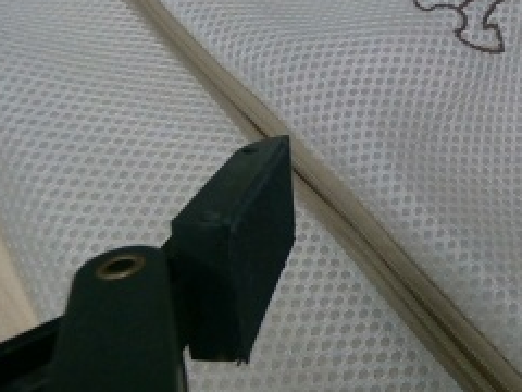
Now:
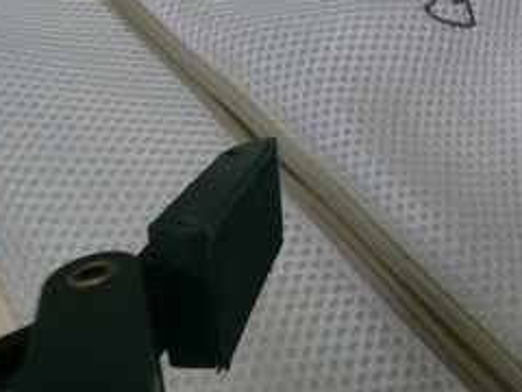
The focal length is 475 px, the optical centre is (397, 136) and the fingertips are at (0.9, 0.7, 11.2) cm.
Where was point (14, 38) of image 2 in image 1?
[47, 46]
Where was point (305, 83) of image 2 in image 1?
[336, 105]
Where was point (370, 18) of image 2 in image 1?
[402, 41]
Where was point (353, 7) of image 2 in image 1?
[385, 29]
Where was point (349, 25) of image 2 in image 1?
[381, 47]
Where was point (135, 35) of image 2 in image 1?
[166, 47]
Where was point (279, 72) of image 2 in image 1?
[310, 93]
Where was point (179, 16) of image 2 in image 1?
[210, 30]
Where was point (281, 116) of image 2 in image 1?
[311, 136]
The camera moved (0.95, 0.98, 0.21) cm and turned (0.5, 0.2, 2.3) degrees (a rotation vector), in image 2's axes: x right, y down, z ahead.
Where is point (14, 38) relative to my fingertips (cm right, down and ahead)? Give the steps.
Match in image 1: (47, 46)
Lens distortion: small
Without the rotation = (47, 46) rotated by (-0.5, -0.2, -2.3) degrees = (42, 64)
Parallax in x = 42 − 14 = 28 px
Pixels from centre = 42 − 397 = -355 px
Depth = (focal length × move right − pixels from centre × move ahead) / parallax = (475 × 0.95 − (-355) × 0.21) / 28 = (451.25 − (-74.55)) / 28 = 525.8 / 28 = 18.8 cm
Right of the camera ≈ -15.4 cm
Down from the camera ≈ -3.9 cm
From the fingertips = (right, down, depth) − fingertips = (-15.4, -3.9, 18.8) − (0.9, 0.7, 11.2) = (-16.3, -4.6, 7.6) cm
Between the fingers? no
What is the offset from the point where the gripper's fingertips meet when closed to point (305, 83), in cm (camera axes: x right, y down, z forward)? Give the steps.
Match in image 1: (336, 105)
Lens distortion: small
Without the rotation = (336, 105) rotated by (-0.5, -0.2, -2.3) degrees = (333, 112)
Parallax in y = 112 − 83 = 29 px
Pixels from centre = 112 − 136 = -24 px
Depth = (focal length × move down − pixels from centre × move ahead) / parallax = (475 × 0.98 − (-24) × 0.21) / 29 = (465.5 − (-5.04)) / 29 = 470.54 / 29 = 16.2 cm
Right of the camera = (x − centre x) × depth / focal length = (305 − 397) × 16.2 / 475 = -3.1 cm
Down from the camera = (y − centre y) × depth / focal length = (83 − 136) × 16.2 / 475 = -1.8 cm
From the fingertips = (right, down, depth) − fingertips = (-3.1, -1.8, 16.2) − (0.9, 0.7, 11.2) = (-4.0, -2.5, 5.0) cm
Between the fingers? no
